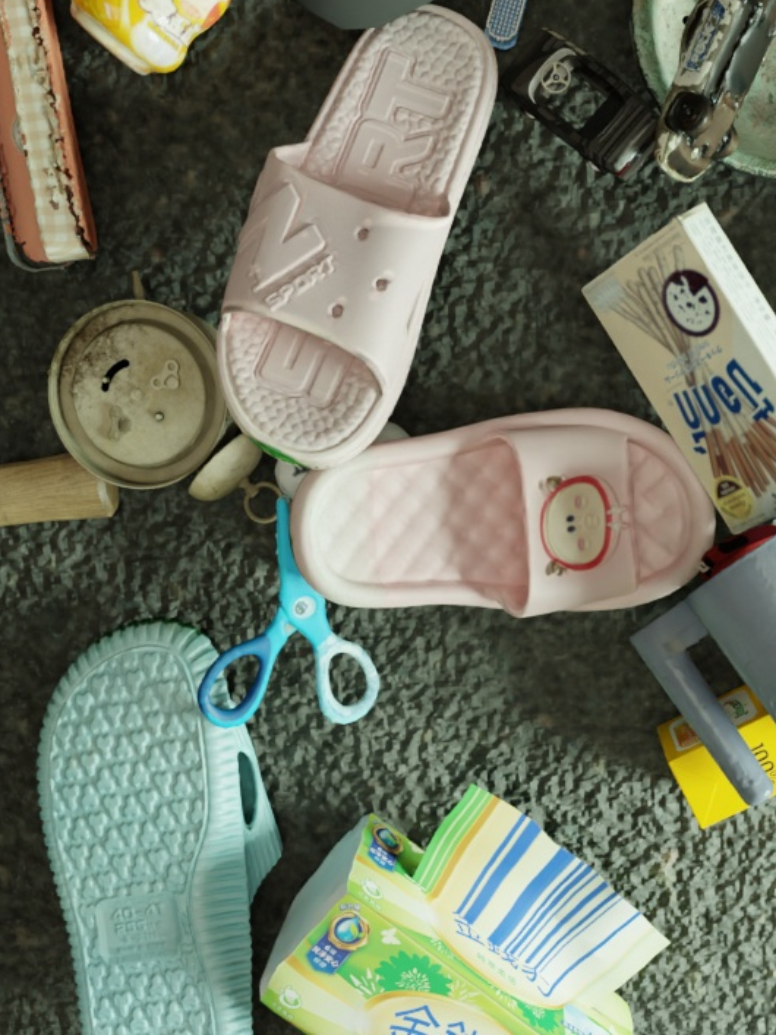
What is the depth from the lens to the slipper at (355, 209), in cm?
63.4
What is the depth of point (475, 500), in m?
0.647
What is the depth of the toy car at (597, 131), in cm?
65.3
